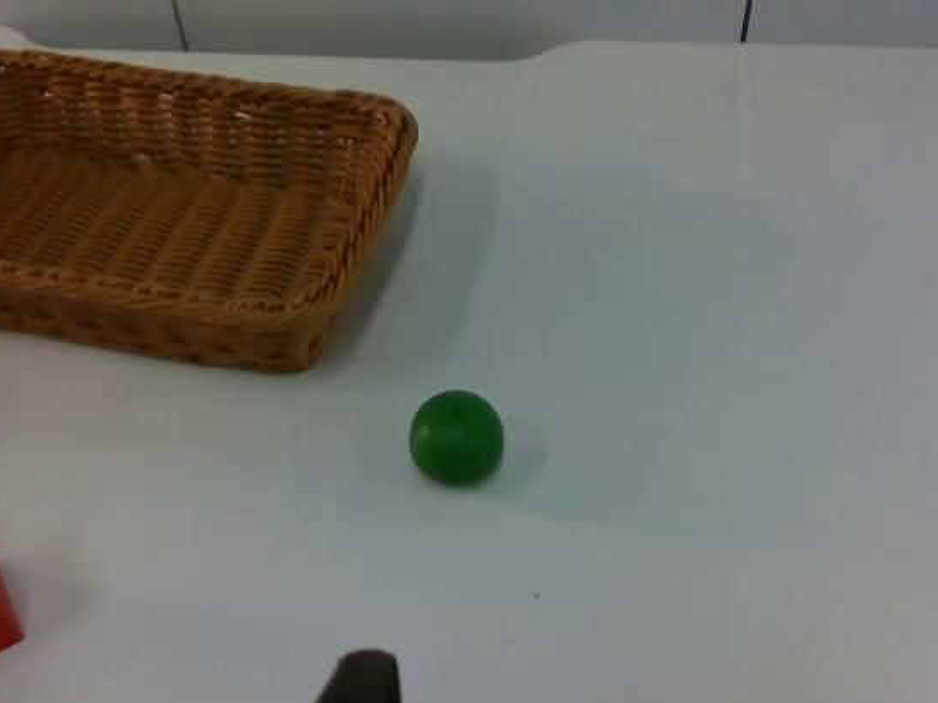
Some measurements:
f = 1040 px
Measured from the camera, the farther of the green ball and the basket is the basket.
